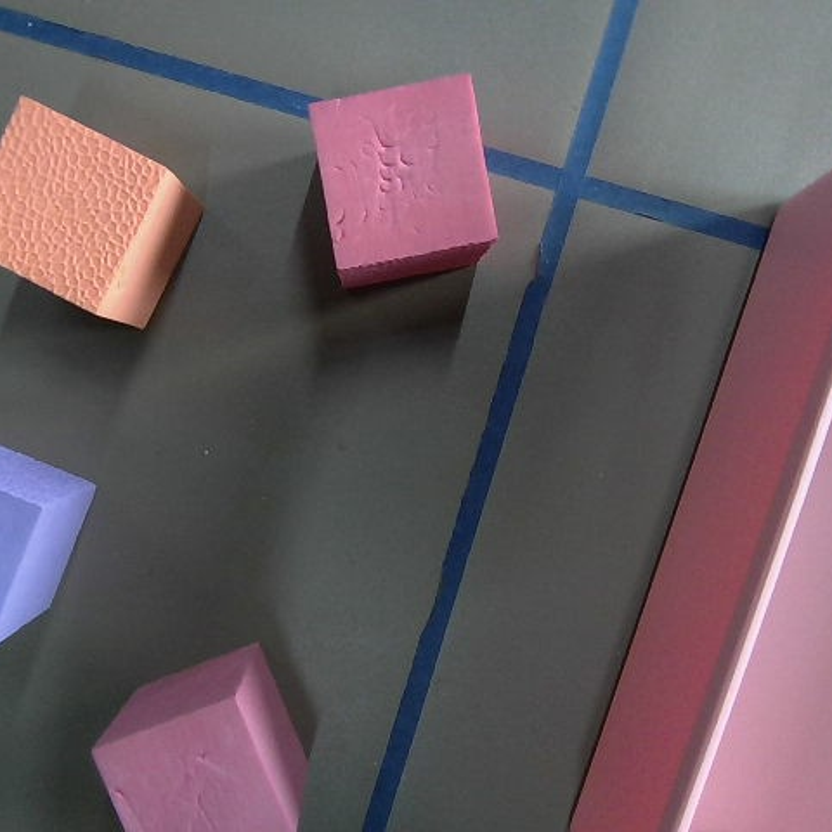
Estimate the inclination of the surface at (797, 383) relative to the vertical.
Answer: 5°
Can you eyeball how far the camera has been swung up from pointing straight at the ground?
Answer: 3°
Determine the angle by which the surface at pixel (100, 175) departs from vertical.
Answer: 89°
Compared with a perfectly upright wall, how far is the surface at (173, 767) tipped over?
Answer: 89°
